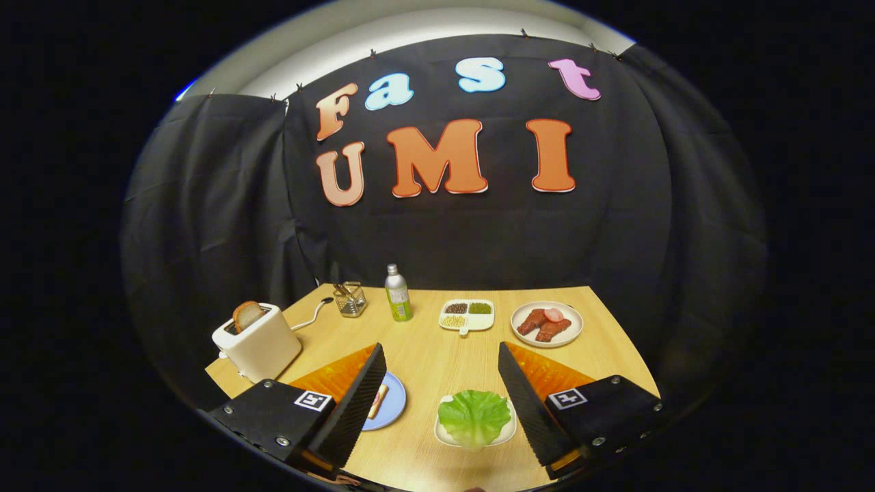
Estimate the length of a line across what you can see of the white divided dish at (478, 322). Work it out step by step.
Physical size ≈ 16.0 cm
Edge pixels: (439, 317), (494, 317)
Size in the image = 494 - 439 = 55 px
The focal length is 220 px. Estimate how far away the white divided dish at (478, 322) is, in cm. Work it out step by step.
Depth = focal length * physical size / size in the image = 220 * 16.0 / 55 = 64.0 cm
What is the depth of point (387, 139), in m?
0.78
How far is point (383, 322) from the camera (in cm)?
65.4
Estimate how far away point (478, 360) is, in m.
0.46
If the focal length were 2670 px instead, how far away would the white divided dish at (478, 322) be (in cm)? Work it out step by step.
Depth = focal length * physical size / size in the image = 2670 * 16.0 / 55 = 776.7 cm
